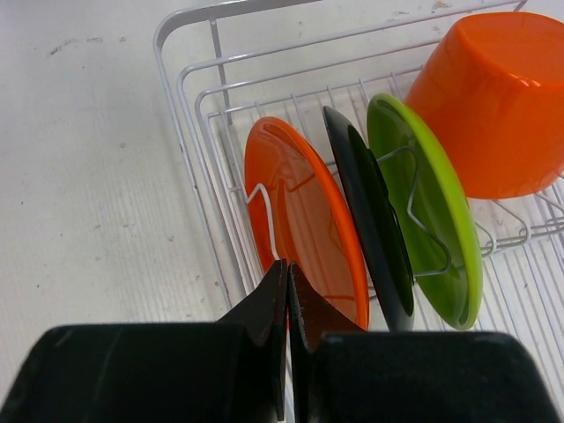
- How far does the arm still need to advance before the fingertips are even with the orange cup? A rough figure will do.
- 9 centimetres.
- If I wanted my jaws lined up with the orange cup, how far would I slide sideways? A rough figure will do.
- 11 centimetres to the right.
- How far are the fingers' ends from the black plate at column 382, row 244? A rough figure will do.
- 5 centimetres.
- How far to go forward till I'm level with the orange plate at column 314, row 228? A rough figure will do.
- 2 centimetres.
- How far the fingers are from the green plate at column 453, row 291? A rough figure will do.
- 11 centimetres.
- Should the TCP slide left or right to align with the orange plate at column 314, row 228?
- Right.
